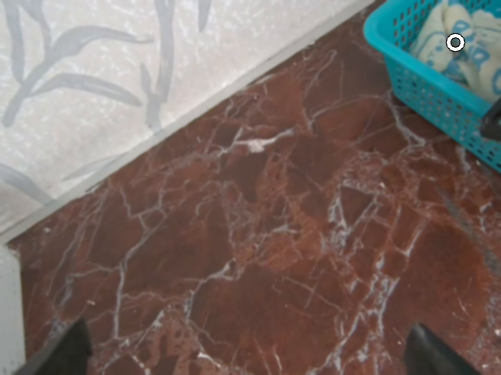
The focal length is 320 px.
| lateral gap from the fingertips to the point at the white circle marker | 21.3 cm right. |
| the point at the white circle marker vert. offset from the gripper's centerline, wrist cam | 4.1 cm up. |
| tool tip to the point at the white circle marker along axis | 27.3 cm. |
